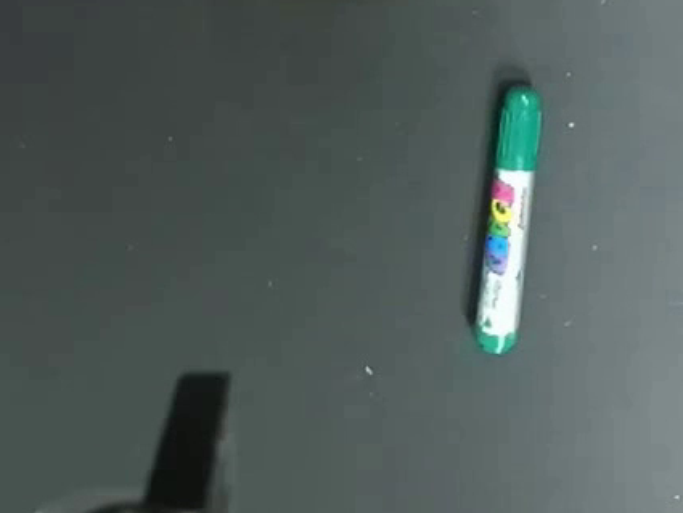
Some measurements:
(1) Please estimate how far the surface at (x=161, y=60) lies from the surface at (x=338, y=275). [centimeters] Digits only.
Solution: 12.3
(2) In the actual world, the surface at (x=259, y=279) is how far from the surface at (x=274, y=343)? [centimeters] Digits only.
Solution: 3.4
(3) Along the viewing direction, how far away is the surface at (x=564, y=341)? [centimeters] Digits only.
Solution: 54.2
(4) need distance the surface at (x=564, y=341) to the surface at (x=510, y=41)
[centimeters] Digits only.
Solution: 14.4
